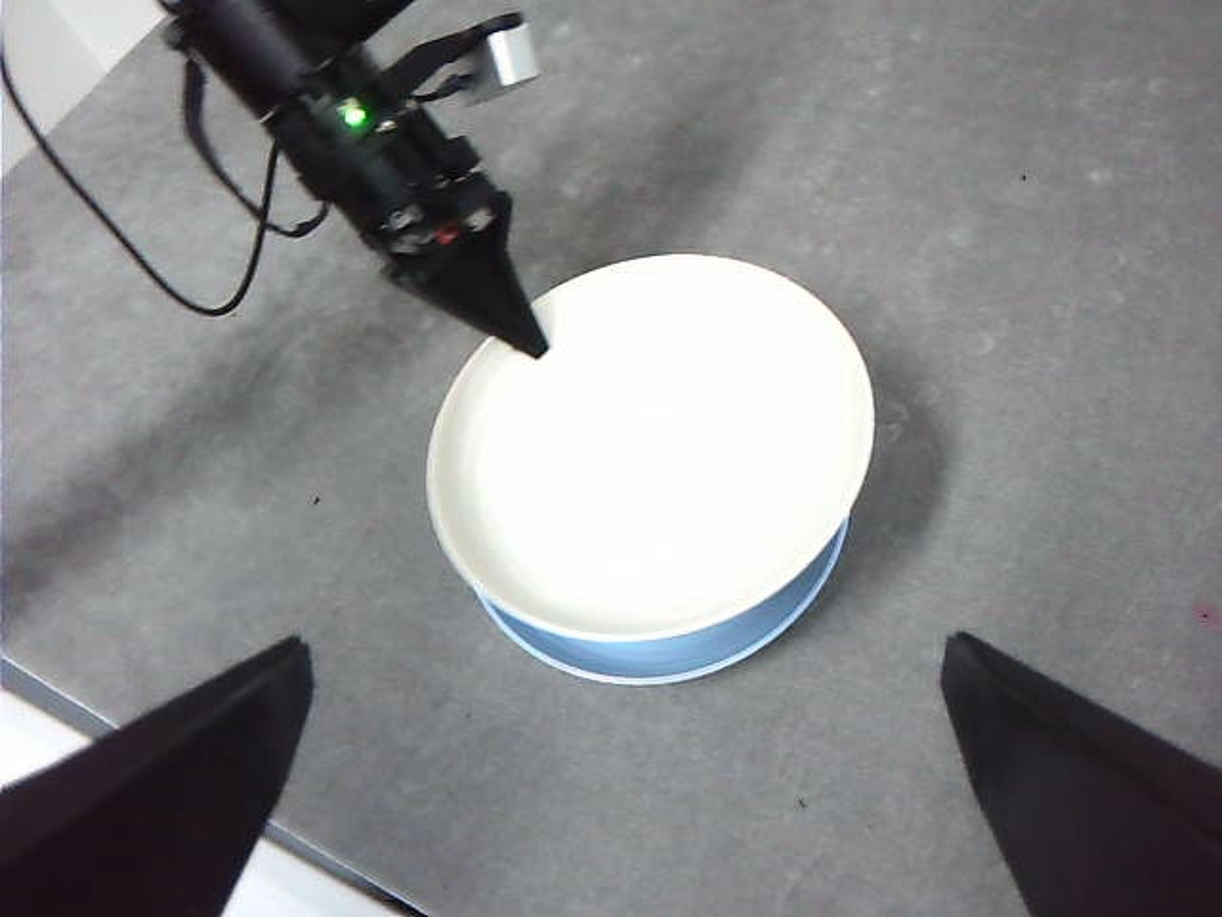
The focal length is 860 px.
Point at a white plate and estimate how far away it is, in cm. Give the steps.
Position in the image: (634, 482)
Edges: (430, 447), (869, 447)
Span in pixels = 869 − 430 = 439 px
Physical span ≈ 19.8 cm
Distance from the camera = focal length × physical span ÷ span in pixels = 860 × 19.8 ÷ 439 = 38.8 cm
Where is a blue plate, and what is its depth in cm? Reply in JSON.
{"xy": [684, 658], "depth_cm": 37.8}
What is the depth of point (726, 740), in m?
0.39
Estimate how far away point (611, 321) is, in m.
0.43
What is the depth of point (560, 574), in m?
0.38
